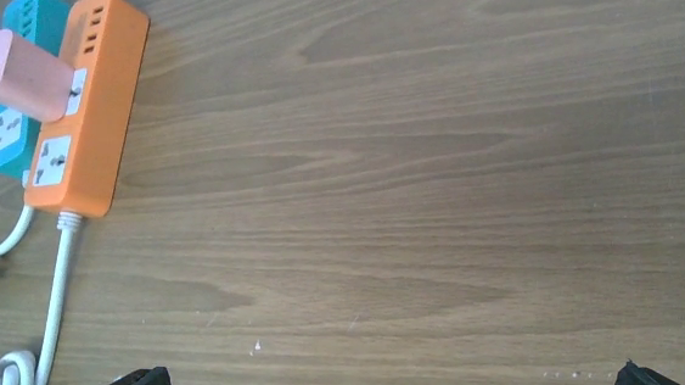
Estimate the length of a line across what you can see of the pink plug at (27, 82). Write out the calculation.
Actual size ≈ 4.2 cm
Edges: (15, 108), (42, 50)
Apparent size = √((42 − 15)² + (108 − 50)²) = 64 px
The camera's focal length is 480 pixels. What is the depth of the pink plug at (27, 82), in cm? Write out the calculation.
Depth = focal length × actual size ÷ apparent size = 480 × 4.2 ÷ 64 = 31.5 cm
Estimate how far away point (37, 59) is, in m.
0.31
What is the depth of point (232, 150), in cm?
28.9
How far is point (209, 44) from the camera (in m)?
0.32
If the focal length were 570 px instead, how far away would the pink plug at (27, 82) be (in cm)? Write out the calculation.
Depth = focal length × actual size ÷ apparent size = 570 × 4.2 ÷ 64 = 37.4 cm
